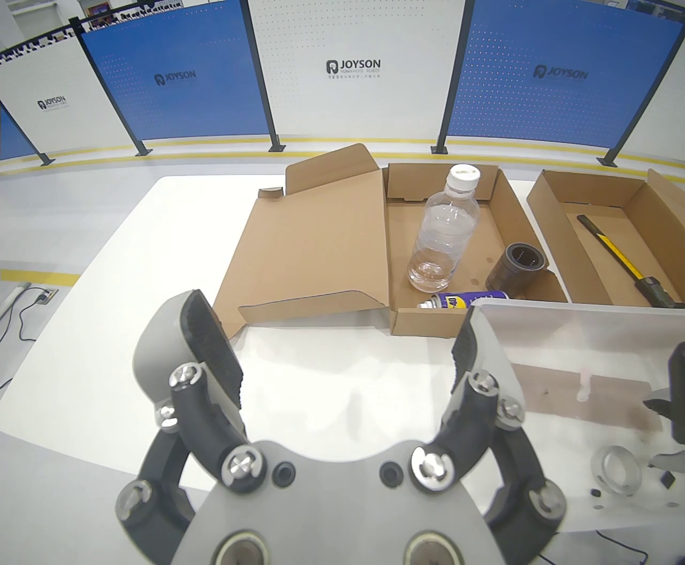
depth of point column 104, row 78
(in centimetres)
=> approximately 201.6 cm
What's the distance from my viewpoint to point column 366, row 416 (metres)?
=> approximately 0.301 m
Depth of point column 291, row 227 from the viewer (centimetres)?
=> approximately 46.2 cm
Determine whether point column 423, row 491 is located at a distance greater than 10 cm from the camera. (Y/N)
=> N
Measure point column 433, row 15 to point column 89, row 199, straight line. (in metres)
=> approximately 3.022 m
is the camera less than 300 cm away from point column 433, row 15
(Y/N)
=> Y
